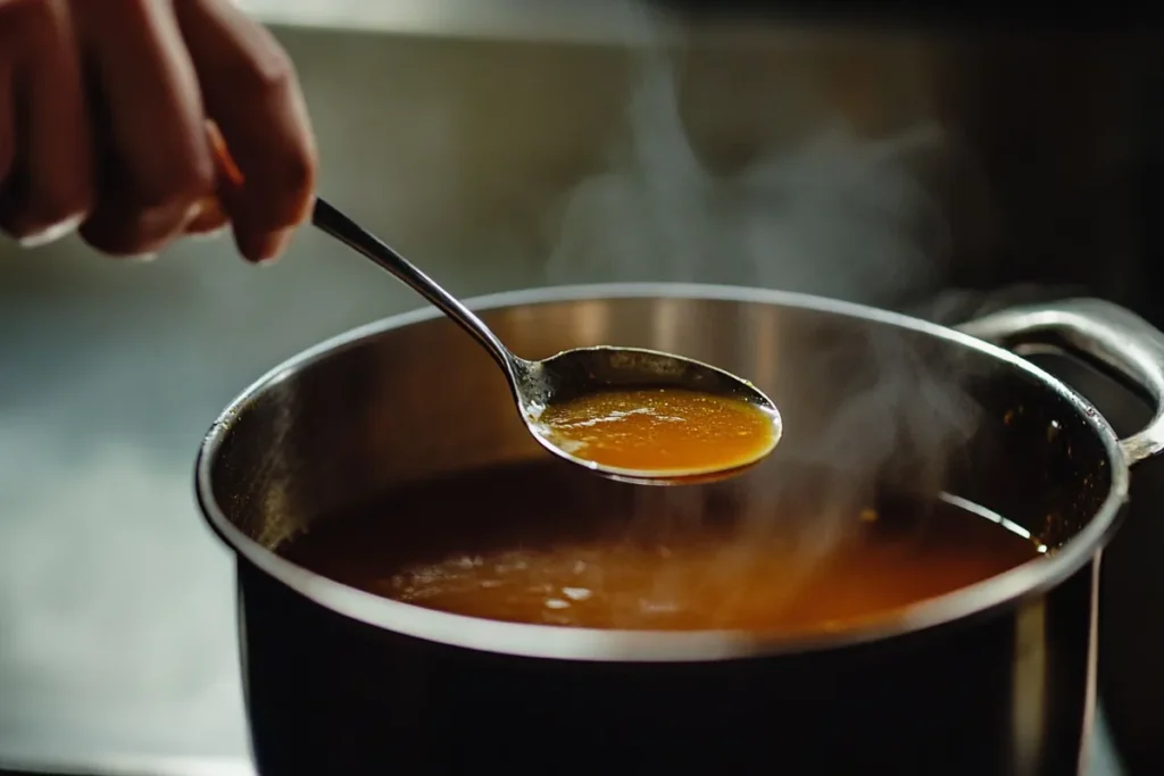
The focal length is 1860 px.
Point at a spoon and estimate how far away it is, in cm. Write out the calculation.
Pixel: (574, 369)
Opposite edges: (312, 219), (759, 459)
Span in the image = sqrt((759 - 312)^2 + (459 - 219)^2) = 507 px
Physical span: about 13.0 cm
Depth = focal length * physical span / span in the image = 1860 * 13.0 / 507 = 47.7 cm
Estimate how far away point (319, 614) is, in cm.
34.2
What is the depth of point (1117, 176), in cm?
71.8
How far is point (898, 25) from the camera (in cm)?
69.9
